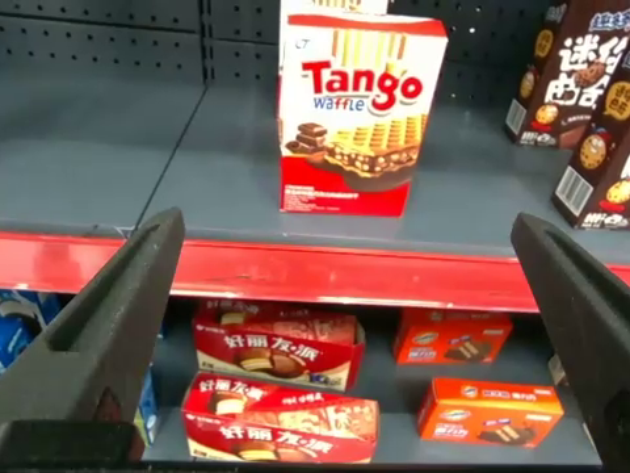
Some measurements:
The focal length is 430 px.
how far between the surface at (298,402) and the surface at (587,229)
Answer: 35.5 cm.
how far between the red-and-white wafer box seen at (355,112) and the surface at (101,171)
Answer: 21.3 cm.
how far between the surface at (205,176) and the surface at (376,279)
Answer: 16.3 cm.
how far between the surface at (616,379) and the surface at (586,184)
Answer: 31.1 cm.
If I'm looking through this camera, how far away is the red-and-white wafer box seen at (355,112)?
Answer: 27.8 cm.
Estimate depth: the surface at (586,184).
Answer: 34.0 cm.
